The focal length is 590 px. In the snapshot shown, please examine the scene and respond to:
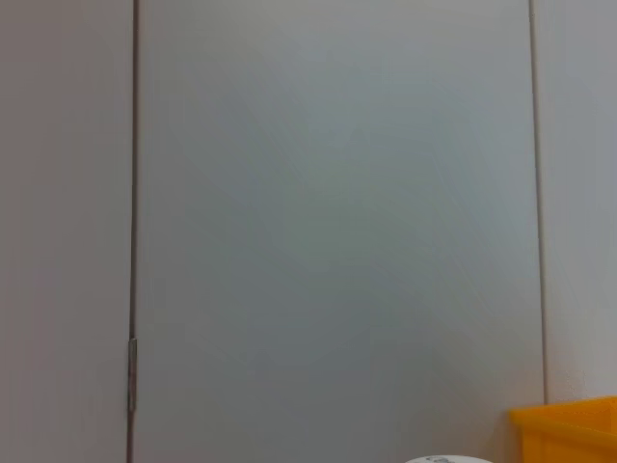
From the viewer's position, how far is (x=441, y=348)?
50.5 cm

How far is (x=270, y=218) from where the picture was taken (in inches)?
17.18

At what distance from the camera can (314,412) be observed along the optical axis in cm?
44.7

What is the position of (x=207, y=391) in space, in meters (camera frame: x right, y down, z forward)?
(-0.065, 0.109, 0.409)

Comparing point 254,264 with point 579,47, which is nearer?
point 254,264

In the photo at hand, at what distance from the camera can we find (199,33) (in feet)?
1.381

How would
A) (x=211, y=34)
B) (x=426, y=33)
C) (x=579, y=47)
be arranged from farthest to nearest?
1. (x=579, y=47)
2. (x=426, y=33)
3. (x=211, y=34)

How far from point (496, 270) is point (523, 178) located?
9.9 centimetres

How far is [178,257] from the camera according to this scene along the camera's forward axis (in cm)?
40.5

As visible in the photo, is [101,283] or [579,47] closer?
[101,283]

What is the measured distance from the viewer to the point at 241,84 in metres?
0.432

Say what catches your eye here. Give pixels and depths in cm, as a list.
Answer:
- bin (569,429): 48.1 cm

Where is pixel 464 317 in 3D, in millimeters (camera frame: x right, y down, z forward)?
(143, 74, 520)

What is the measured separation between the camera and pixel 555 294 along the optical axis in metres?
0.595

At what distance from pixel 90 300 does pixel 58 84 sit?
0.139m

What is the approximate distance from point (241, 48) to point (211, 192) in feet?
0.360

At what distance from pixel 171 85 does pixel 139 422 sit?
0.749ft

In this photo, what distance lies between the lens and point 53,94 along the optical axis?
0.375m
